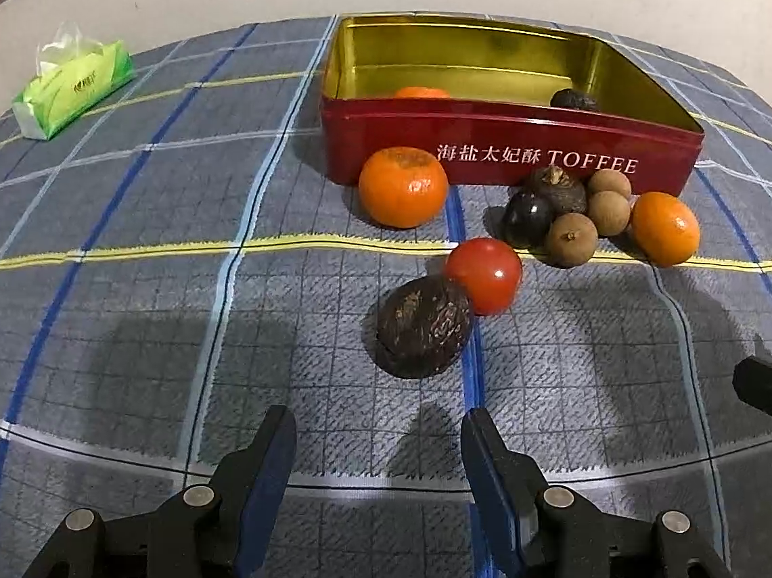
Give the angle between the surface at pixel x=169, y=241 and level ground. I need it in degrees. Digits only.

0

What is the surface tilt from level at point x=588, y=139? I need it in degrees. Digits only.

89

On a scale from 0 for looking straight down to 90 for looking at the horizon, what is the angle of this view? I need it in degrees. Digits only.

39

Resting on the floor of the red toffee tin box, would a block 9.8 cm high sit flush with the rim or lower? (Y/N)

N

